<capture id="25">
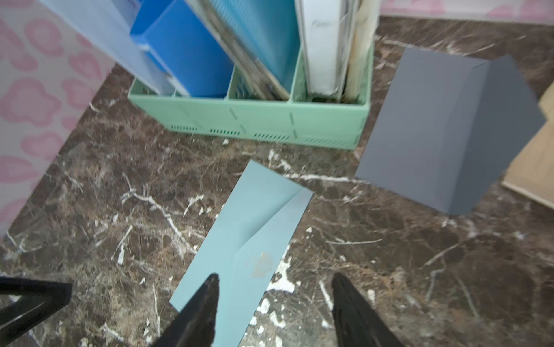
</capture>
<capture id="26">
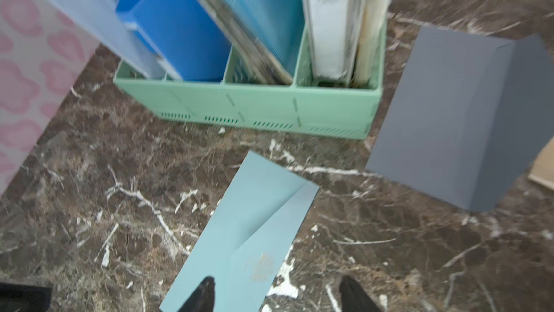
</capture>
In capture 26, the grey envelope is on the right.
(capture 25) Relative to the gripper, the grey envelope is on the right.
